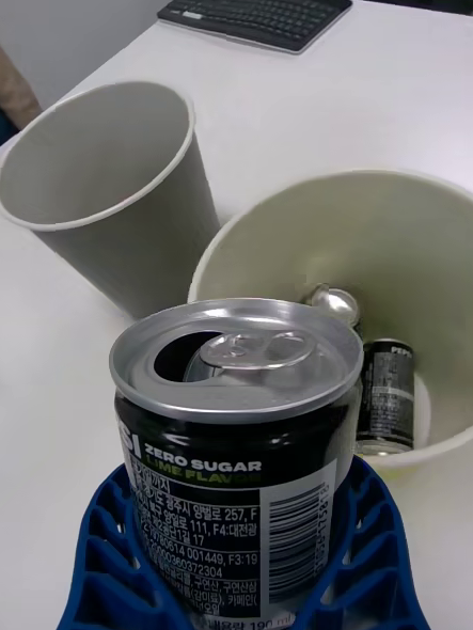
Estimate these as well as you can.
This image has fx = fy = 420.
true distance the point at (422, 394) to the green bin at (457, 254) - 18.0 cm.
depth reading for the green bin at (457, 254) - 29.3 cm.
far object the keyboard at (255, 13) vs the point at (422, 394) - The keyboard at (255, 13).
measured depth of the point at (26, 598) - 41.3 cm.
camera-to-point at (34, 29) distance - 95.4 cm.
